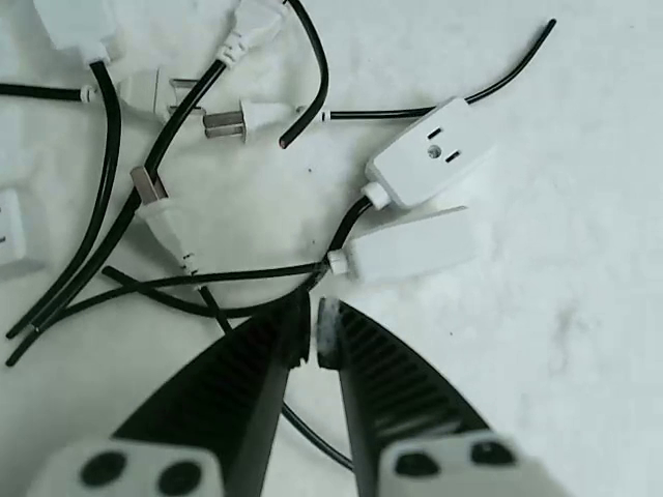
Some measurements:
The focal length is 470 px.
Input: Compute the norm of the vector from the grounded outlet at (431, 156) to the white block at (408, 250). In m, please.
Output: 0.04 meters
